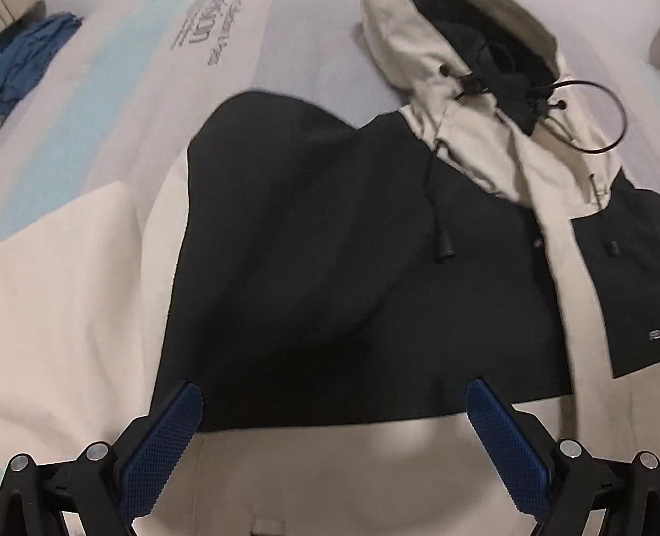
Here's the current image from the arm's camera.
How much distance separates the camera from the large black-and-cream hooded jacket at (348,275)?
about 148 millimeters
Say whether pixel (255,408) sits closer to the lens than the striped mattress at (135,67) does. (Y/N)
Y
Which is more close to camera, pixel (529,214) or pixel (200,257)?
pixel (200,257)
How far away from the viewer does pixel (201,165) sit?
about 139 millimeters
